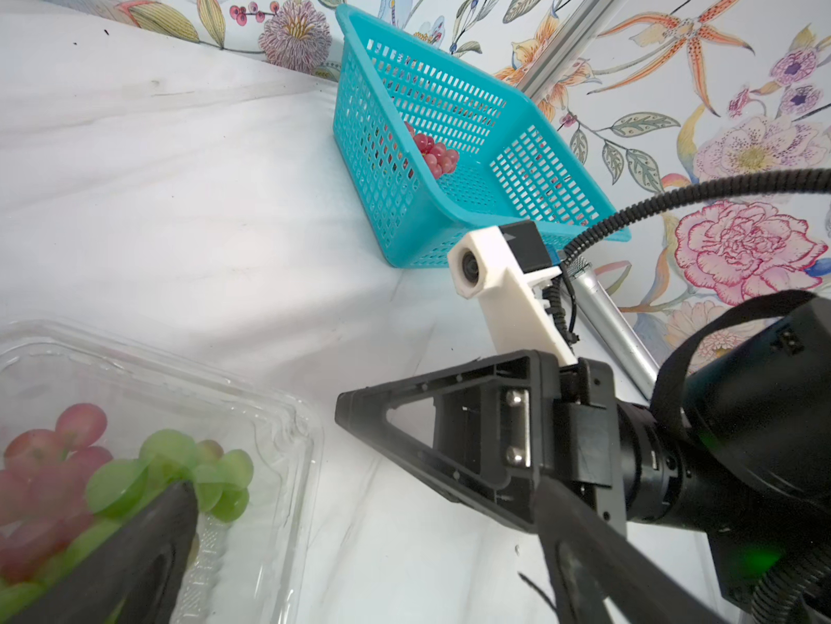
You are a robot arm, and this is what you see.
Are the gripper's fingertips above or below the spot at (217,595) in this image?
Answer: Above
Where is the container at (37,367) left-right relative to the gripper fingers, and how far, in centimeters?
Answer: Left by 16.5 cm
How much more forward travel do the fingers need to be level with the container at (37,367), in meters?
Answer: 0.080 m
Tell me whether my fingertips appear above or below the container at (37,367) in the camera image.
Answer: Below
